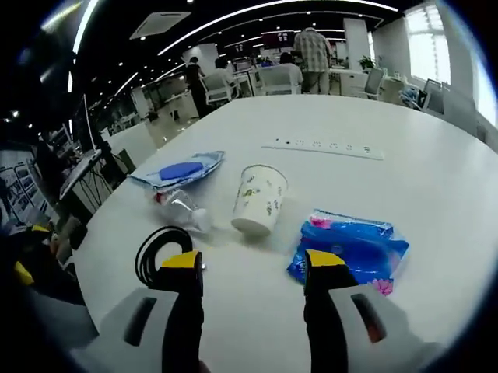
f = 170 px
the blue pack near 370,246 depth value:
13.4 cm
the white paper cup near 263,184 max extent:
9.5 cm
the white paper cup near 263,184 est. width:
5.7 cm
